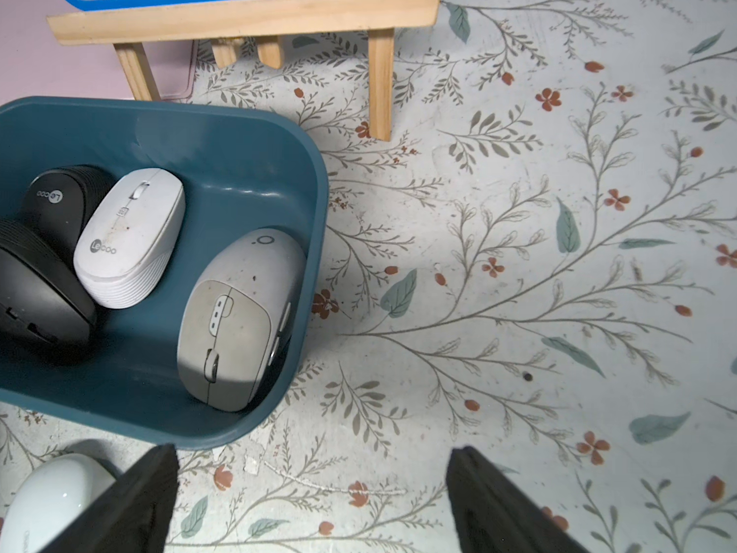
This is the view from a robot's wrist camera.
Estimate how far from the lens the grey-beige oval mouse near (240, 317) is. Measure in centimetres. Round it. ~17cm
Estimate how far from the lens the floral mat near (573, 293) is. Measure in centimetres. Round it. ~22cm
Estimate how far from the lens the spot at (450, 238) is. Measure in centimetres. Round it. ~23cm
Estimate how far from the lens the spot at (56, 230) is. Measure in centimetres. Round it. ~19cm
Estimate how far from the lens the spot at (342, 522) is. Measure in centimetres. Round it. ~19cm
Estimate how far from the lens the spot at (320, 145) is. Measure in centimetres. Round it. ~25cm
Checking: how far is the floral mat near (573, 293) from the grey-beige oval mouse near (240, 317), in centimetres? Round it. ~20cm
If I'm looking through this camera, how far away is the spot at (488, 178), in centimetres? Round it. ~24cm
